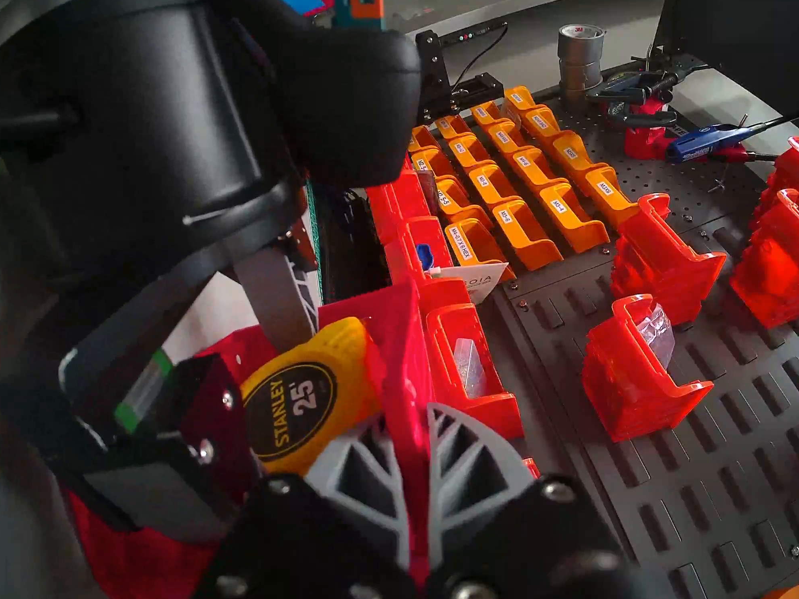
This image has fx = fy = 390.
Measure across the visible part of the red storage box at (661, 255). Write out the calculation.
Physical size ≈ 11.5 cm
Edges: (621, 236), (714, 282)
Apparent size = √((714 − 621)² + (282 − 236)²) = 104 px
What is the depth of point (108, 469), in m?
0.065
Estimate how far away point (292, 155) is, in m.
0.100
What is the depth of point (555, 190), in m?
0.568
